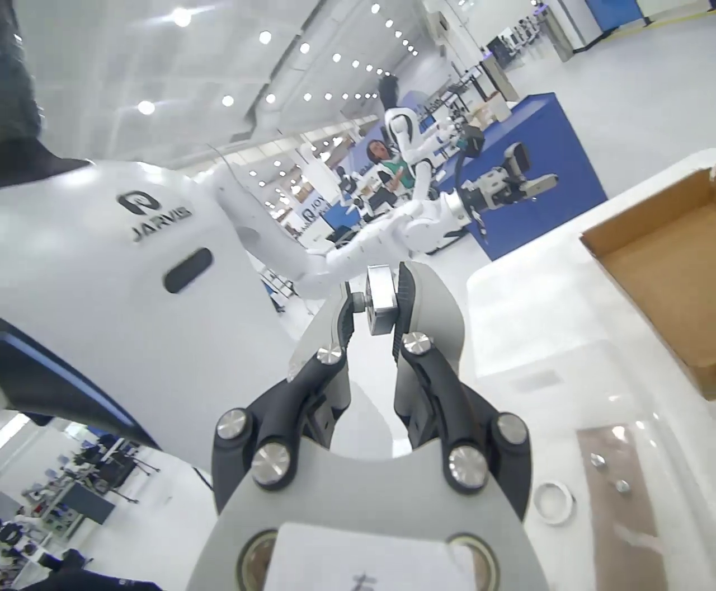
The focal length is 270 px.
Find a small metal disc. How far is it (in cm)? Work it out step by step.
Pixel: (381, 301)
Edges: (376, 266), (386, 333)
Apparent size = √((386 - 376)² + (333 - 266)²) = 68 px
True size ≈ 3.3 cm
Distance from the camera = focal length × true size / apparent size = 270 × 3.3 / 68 = 13.1 cm
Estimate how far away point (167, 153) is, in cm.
405.4
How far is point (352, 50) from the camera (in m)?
5.330
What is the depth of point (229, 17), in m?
3.015
